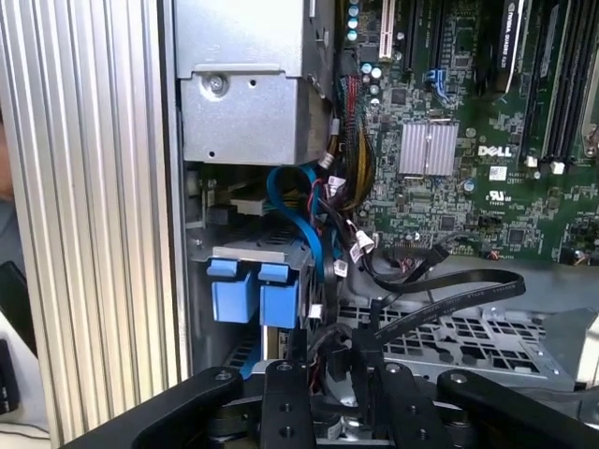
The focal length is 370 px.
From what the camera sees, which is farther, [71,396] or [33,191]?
[71,396]

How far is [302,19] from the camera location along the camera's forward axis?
6.88 inches

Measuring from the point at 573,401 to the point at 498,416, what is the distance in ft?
0.76

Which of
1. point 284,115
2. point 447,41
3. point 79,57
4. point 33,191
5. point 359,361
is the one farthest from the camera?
point 33,191

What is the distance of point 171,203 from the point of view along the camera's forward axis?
204 millimetres

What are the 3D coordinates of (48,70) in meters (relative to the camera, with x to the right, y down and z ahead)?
(-0.263, -0.165, 0.382)

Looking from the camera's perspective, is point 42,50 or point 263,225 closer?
point 263,225

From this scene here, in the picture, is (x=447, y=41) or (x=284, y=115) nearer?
(x=284, y=115)

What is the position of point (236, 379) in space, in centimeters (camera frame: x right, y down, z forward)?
(-1.8, 4.4, 10.6)

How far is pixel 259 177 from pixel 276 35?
0.13m

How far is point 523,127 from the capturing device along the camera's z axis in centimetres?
29.6

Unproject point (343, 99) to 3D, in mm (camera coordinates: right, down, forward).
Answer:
(29, -87, 250)

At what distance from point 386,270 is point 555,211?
150 millimetres

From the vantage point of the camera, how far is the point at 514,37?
0.731ft

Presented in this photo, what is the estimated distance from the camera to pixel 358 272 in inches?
14.25

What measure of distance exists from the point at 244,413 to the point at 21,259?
2.231ft

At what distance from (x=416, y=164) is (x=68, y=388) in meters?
0.50

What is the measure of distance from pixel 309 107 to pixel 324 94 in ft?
0.15

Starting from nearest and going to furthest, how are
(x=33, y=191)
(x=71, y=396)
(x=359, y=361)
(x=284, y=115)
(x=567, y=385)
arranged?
(x=359, y=361) < (x=284, y=115) < (x=567, y=385) < (x=33, y=191) < (x=71, y=396)

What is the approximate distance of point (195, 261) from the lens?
0.23 meters

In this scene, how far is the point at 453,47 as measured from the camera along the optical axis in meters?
0.29

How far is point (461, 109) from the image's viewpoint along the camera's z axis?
0.30 meters

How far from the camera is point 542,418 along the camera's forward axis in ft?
0.29
